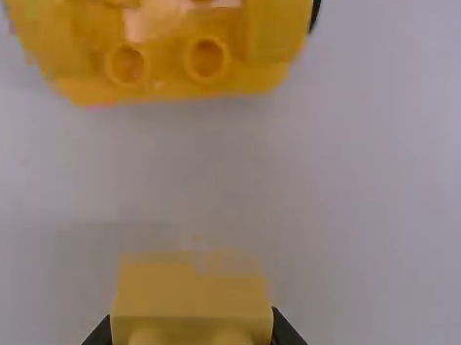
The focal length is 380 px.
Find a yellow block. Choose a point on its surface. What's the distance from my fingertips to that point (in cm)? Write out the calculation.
Where the fingertips would meet: at (190, 331), depth ≈ 9.5 cm
Yellow block: at (191, 297), depth ≈ 8.4 cm
Forward = object depth − fingertip depth = 8.4 − 9.5 = -1.1 cm
Right of the fingertips ≈ 0.0 cm
Down from the fingertips ≈ -1.2 cm
Straight-line distance = √(forward² + right² + down²) = √((-1.1)² + 0.0² + (-1.2)²) = 1.6 cm
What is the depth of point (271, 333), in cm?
7.8
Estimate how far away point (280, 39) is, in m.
0.073
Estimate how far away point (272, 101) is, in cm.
10.1
